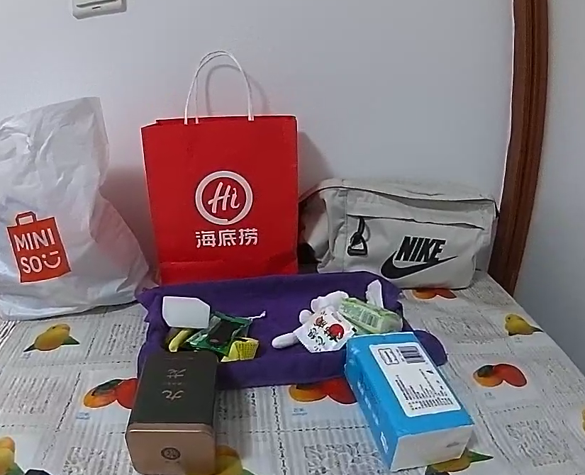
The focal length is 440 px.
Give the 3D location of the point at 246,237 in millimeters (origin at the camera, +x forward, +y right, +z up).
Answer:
(683, -72, 1)

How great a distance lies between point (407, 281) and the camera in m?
0.729

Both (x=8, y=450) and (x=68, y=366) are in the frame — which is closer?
(x=8, y=450)

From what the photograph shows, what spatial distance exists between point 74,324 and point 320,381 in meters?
0.380

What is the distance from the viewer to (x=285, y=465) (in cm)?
37.7

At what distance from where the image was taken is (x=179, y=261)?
68.3 centimetres

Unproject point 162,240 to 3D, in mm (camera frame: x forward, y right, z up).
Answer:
(670, -204, -1)

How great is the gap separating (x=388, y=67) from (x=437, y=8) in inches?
6.92

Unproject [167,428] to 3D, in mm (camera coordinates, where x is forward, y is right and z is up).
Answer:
(338, -107, -163)

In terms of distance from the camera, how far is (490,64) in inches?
31.25

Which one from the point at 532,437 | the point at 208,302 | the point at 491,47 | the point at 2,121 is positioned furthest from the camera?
the point at 491,47

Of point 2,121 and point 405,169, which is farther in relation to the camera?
point 405,169

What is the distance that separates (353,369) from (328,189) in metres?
0.328

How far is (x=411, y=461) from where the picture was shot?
373 millimetres

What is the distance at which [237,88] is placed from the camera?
2.380ft

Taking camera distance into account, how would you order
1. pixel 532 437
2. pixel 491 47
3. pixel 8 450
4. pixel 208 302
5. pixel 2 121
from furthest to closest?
pixel 491 47 > pixel 208 302 > pixel 2 121 > pixel 532 437 > pixel 8 450

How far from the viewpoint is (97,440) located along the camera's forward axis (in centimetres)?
38.7

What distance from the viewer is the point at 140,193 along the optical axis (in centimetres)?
74.6

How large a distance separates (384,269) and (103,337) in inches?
17.90

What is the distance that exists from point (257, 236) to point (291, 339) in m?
0.196

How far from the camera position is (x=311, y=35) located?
0.719 meters

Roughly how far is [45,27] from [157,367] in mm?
620
